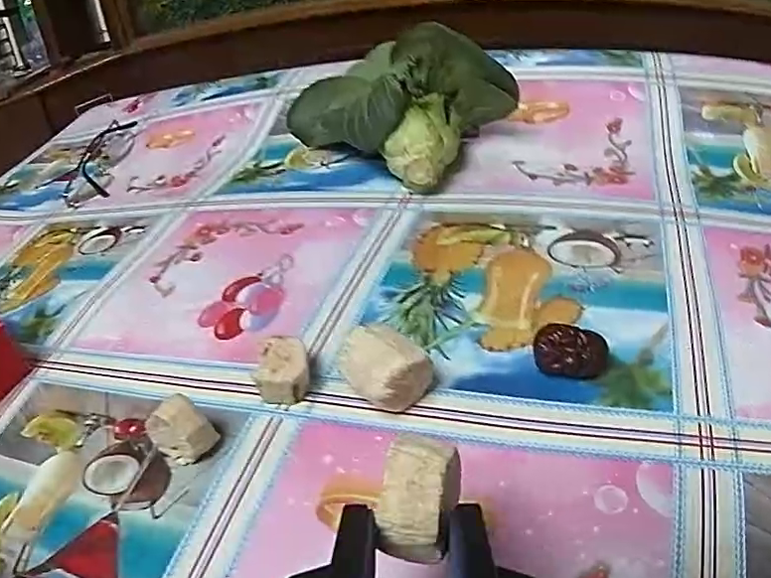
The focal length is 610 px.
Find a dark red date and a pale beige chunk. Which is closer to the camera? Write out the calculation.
Dark red date: at (569, 350), depth ≈ 19.7 cm
Pale beige chunk: at (418, 499), depth ≈ 10.9 cm
Compare the depths: 10.9 < 19.7
Closer: pale beige chunk
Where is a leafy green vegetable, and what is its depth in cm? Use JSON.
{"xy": [413, 104], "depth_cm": 30.8}
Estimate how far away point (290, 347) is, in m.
0.214
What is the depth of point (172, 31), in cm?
115.4
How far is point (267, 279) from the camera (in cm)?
27.3
